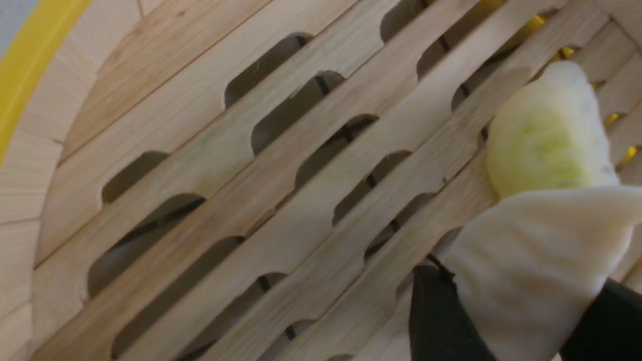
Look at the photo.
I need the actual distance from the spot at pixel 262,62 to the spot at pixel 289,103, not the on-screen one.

1.5cm.

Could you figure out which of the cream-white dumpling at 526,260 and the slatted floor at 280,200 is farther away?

The slatted floor.

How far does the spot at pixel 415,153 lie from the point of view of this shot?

13.8cm.

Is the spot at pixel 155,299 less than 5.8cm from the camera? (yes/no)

No.

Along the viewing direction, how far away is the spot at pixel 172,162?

12.2cm.

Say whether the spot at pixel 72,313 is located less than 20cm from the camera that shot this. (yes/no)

Yes.

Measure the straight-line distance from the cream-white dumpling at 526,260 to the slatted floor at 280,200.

6.5cm.

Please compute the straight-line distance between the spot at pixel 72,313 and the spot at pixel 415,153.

10.3cm.

